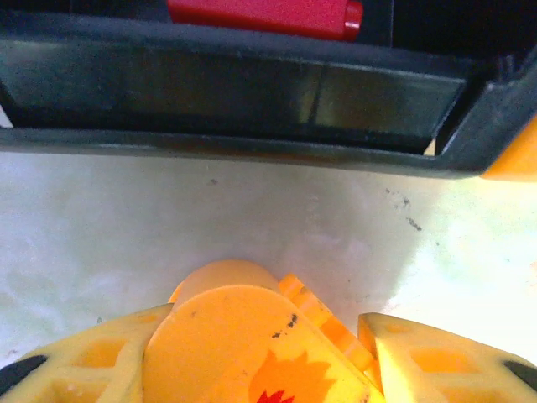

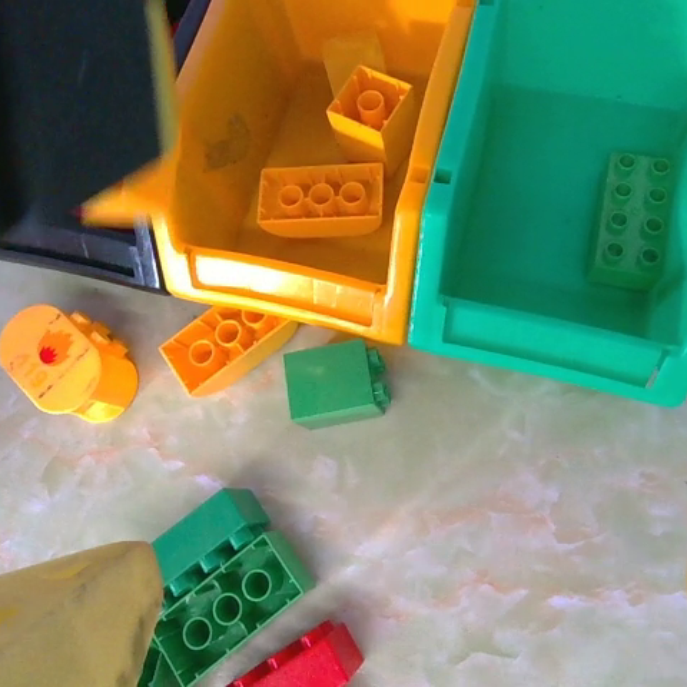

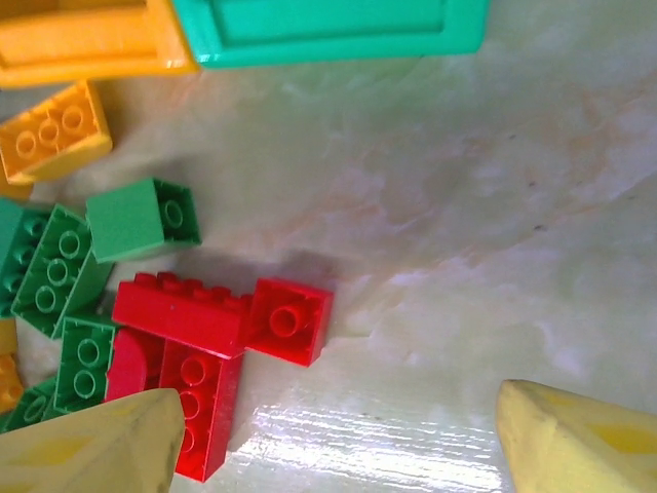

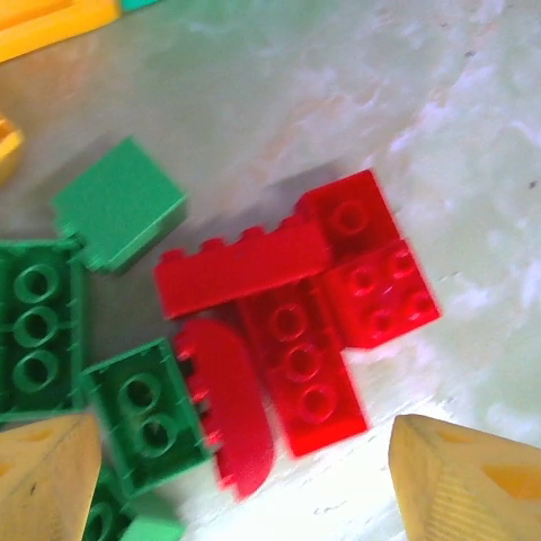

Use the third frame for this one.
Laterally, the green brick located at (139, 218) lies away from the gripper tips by 9.0 centimeters to the left.
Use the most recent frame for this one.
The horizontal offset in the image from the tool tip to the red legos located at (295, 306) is 1.9 centimeters to the right.
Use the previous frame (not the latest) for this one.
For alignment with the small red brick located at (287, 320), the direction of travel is left.
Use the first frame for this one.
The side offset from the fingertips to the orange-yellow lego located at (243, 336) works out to 0.6 centimeters to the left.
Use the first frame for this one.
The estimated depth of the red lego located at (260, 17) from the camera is 6.9 centimeters.
